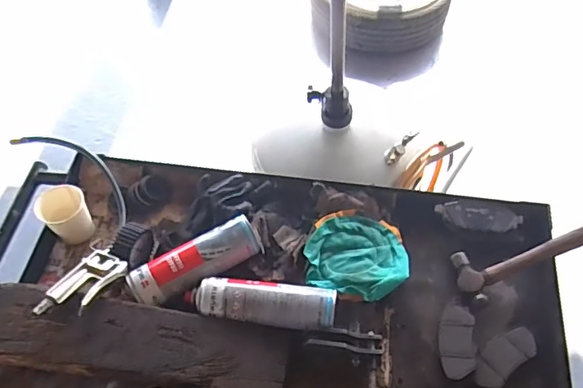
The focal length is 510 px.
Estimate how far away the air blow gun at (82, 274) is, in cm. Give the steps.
Edge pixels: (34, 314), (109, 250)
True span ≈ 14.1 cm
Span in pixels = √((109 - 34)² + (314 - 250)²) = 99 px
Depth = focal length × true span / span in pixels = 510 × 14.1 / 99 = 72.6 cm
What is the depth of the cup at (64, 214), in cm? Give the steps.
Edge pixels: (52, 186), (74, 244)
True span ≈ 10.1 cm
Span in pixels = √((74 - 52)² + (244 - 186)²) = 62 px
Depth = focal length × true span / span in pixels = 510 × 10.1 / 62 = 83.1 cm
